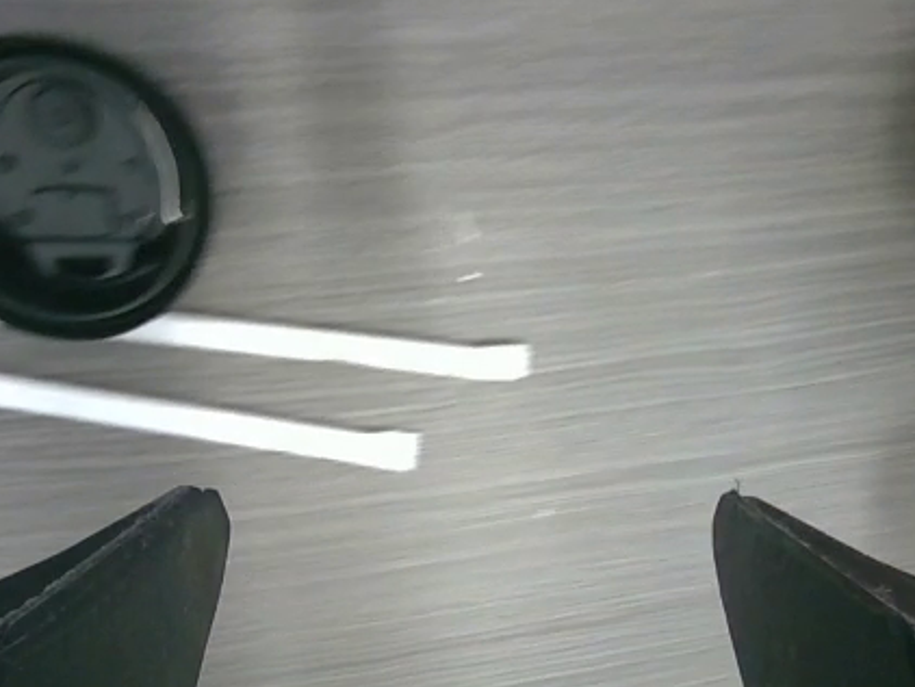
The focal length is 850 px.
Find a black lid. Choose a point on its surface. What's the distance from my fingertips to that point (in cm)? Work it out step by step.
Where the fingertips would meet: pixel (468, 507), depth ≈ 14.9 cm
Black lid: pixel (48, 176), depth ≈ 26.3 cm
Ahead = object depth - fingertip depth = 26.3 - 14.9 = 11.4 cm
Right of the fingertips ≈ -13.3 cm
Down from the fingertips ≈ -8.9 cm
Straight-line distance = √(ahead² + right² + down²) = √(11.4² + (-13.3)² + (-8.9)²) = 19.6 cm
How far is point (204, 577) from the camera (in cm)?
13.8
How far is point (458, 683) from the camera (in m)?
0.366
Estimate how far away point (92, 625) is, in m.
0.097
